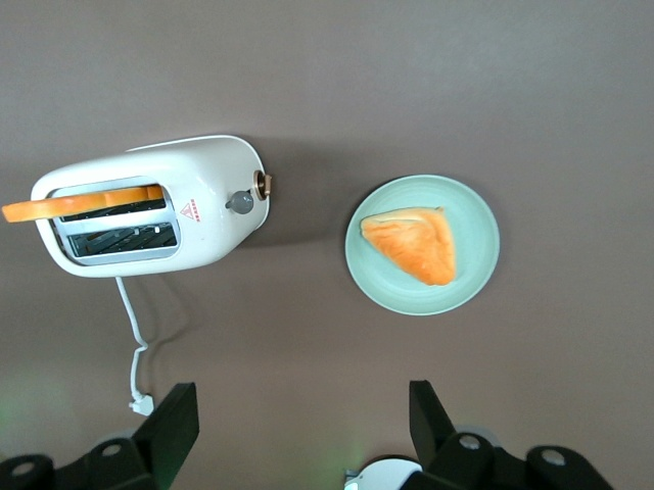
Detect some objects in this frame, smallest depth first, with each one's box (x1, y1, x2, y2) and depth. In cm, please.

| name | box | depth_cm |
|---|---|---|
| bread slice | [2, 185, 164, 223] | 33.8 |
| white toaster | [32, 136, 271, 278] | 39.7 |
| bread slice | [361, 207, 456, 286] | 50.6 |
| light green plate | [345, 175, 500, 315] | 51.9 |

